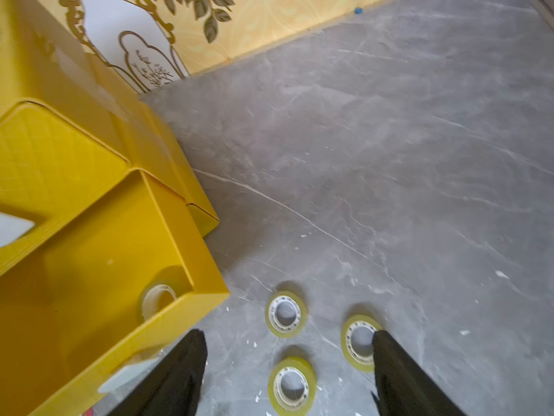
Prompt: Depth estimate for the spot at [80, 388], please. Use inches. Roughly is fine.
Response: 7 in

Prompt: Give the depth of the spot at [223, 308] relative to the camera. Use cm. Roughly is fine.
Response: 30 cm

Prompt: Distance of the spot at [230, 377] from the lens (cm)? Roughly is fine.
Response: 27 cm

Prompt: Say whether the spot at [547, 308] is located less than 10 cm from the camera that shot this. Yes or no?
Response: no

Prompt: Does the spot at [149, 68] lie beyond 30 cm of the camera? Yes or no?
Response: yes

